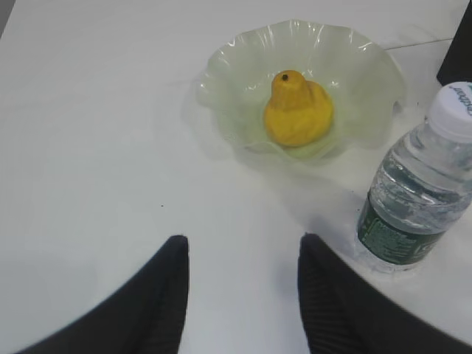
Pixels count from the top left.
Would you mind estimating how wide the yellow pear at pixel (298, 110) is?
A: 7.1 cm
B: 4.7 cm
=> A
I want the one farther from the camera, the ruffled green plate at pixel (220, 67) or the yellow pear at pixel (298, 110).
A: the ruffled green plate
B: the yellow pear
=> A
